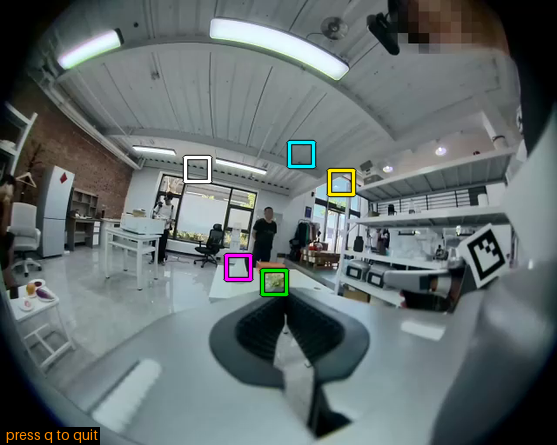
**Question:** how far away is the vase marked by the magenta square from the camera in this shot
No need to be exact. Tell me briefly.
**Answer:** Somewhere near 0.8 meters.

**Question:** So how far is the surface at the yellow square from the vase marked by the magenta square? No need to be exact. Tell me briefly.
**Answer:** Just about 6.6 meters.

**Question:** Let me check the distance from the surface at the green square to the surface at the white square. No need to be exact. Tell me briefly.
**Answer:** My estimate is 4.5 meters.

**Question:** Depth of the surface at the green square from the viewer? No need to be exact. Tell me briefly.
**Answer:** 0.8 meters from the camera.

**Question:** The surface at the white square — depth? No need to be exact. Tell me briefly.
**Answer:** Around 3.7 meters.

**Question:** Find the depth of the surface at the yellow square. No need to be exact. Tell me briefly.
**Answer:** Close to 6.0 meters.

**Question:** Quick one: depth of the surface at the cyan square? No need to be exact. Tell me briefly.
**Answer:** I'd say 2.6 meters.

